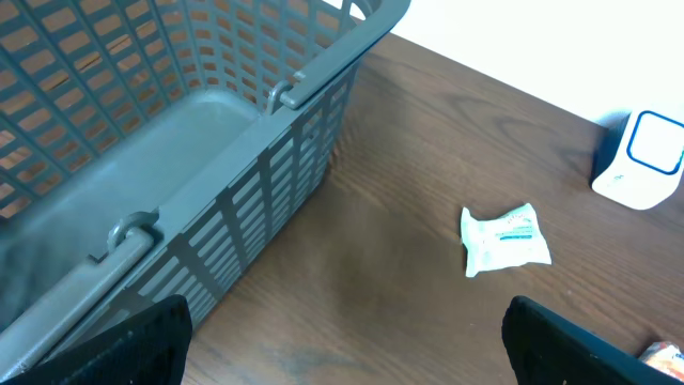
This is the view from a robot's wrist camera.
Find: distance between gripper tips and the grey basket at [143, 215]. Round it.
about 0.10m
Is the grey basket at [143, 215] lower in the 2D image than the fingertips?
no
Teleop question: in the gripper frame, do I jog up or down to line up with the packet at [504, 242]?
down
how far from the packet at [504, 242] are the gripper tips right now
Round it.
about 0.39m
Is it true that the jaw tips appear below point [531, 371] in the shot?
no
